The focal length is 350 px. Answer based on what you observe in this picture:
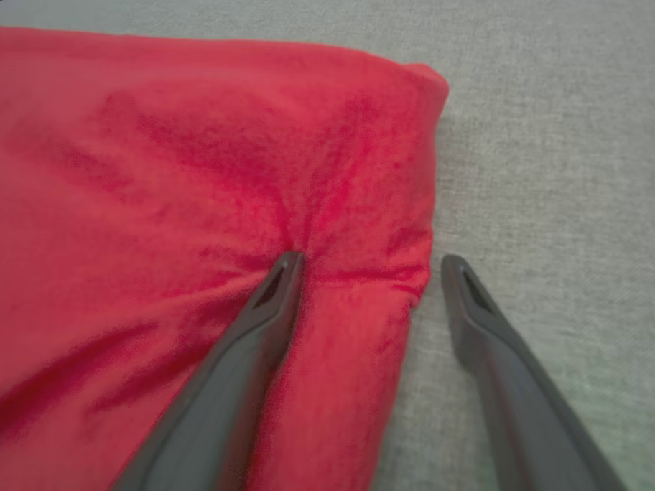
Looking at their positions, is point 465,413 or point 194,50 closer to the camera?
point 465,413

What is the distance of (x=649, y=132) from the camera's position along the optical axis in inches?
3.95

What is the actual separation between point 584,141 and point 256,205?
10.8 cm

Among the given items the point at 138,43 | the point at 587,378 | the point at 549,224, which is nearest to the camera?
the point at 587,378

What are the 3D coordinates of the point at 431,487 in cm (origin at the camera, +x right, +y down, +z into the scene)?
(2.2, 5.2, 7.2)

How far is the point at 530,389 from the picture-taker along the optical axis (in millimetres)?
61

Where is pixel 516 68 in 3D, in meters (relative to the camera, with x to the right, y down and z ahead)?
(0.076, -0.072, 0.131)

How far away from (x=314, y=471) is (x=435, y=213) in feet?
0.241

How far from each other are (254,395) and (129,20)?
0.896 ft

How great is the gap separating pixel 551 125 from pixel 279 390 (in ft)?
0.392

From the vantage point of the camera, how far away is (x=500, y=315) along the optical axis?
0.253ft

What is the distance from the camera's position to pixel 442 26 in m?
0.159

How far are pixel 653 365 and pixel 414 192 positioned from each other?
7.1 centimetres

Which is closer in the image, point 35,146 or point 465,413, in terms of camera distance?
point 465,413

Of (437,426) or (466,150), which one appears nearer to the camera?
(437,426)

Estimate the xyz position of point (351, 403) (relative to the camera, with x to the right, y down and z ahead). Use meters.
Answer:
(0.005, 0.035, 0.078)

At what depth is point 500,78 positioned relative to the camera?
13.0 centimetres

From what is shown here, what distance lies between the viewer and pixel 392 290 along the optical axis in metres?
0.093

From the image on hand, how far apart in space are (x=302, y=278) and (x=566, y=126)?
102 millimetres

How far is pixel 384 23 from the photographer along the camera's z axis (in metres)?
0.171

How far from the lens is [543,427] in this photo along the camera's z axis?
0.056m

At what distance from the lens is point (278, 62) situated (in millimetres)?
115

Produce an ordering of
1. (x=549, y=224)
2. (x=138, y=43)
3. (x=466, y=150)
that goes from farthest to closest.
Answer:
(x=138, y=43), (x=466, y=150), (x=549, y=224)
